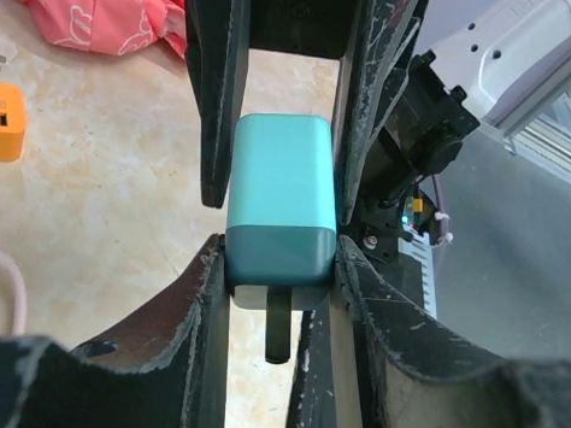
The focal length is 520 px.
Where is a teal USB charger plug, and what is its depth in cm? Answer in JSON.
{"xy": [282, 211], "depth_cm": 12.4}
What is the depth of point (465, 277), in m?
0.556
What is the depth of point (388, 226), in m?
0.518
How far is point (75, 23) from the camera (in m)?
0.440
